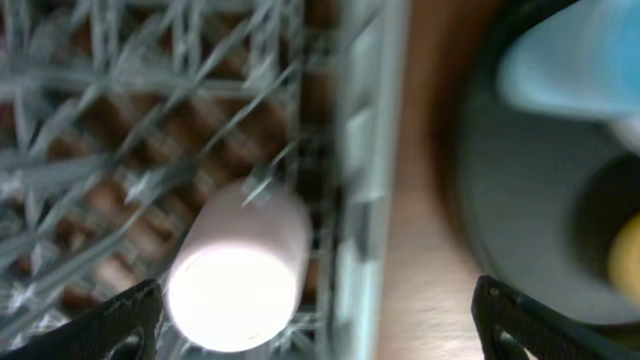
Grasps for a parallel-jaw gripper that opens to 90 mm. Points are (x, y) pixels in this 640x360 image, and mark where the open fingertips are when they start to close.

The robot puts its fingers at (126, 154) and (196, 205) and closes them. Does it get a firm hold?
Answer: Yes

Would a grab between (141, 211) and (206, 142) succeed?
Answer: Yes

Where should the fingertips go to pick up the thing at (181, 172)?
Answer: [[126, 188], [209, 167]]

